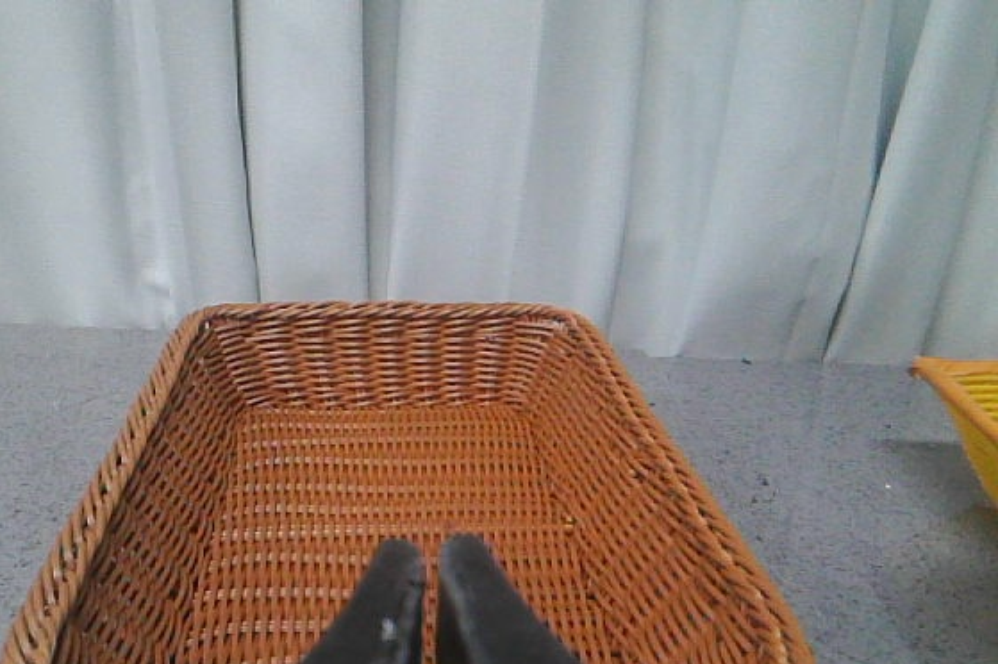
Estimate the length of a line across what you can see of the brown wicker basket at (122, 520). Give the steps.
Physical span: about 24.2 cm
Edge pixels: (52, 549), (715, 506)
Span in pixels = sqrt((715 - 52)^2 + (549 - 506)^2) = 664 px
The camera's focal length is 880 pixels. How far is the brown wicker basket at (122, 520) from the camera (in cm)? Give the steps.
Distance from the camera = focal length * physical span / span in pixels = 880 * 24.2 / 664 = 32.1 cm
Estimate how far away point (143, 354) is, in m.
0.617
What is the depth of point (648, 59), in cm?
60.1
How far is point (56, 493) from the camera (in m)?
0.451
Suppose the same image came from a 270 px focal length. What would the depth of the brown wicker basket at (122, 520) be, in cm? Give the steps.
Distance from the camera = focal length * physical span / span in pixels = 270 * 24.2 / 664 = 9.8 cm
